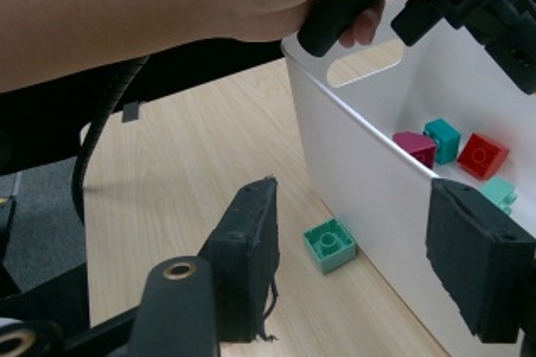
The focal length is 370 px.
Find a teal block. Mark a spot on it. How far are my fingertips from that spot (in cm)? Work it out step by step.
Where the fingertips would meet: pixel (350, 202), depth ≈ 11.2 cm
Teal block: pixel (331, 245), depth ≈ 28.6 cm
Ahead = object depth − fingertip depth = 28.6 − 11.2 = 17.4 cm
Right of the fingertips ≈ -0.1 cm
Down from the fingertips ≈ 4.3 cm
Straight-line distance = √(ahead² + right² + down²) = √(17.4² + (-0.1)² + 4.3²) = 17.9 cm
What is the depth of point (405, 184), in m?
0.175
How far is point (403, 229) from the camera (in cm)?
20.1
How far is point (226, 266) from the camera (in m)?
0.070
